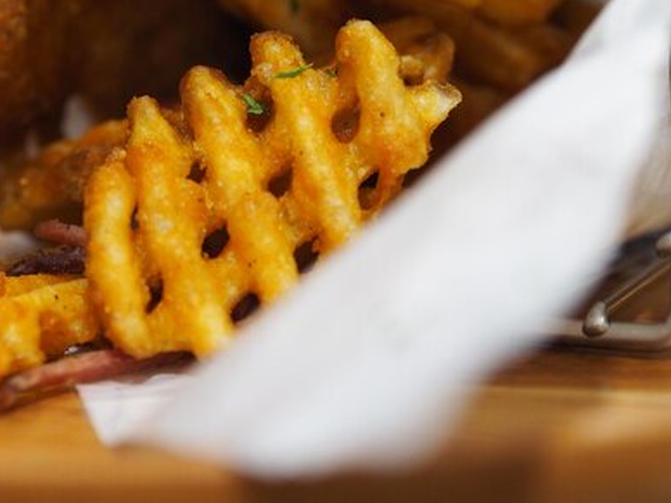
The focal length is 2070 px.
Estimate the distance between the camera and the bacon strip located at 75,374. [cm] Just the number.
25.8
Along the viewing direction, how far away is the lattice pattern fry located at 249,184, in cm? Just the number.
26.4
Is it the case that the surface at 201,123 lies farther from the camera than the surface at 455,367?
Yes
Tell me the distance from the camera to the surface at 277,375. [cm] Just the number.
21.8
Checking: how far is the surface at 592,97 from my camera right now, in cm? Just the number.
23.1
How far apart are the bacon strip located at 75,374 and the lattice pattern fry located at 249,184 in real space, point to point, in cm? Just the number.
3.3
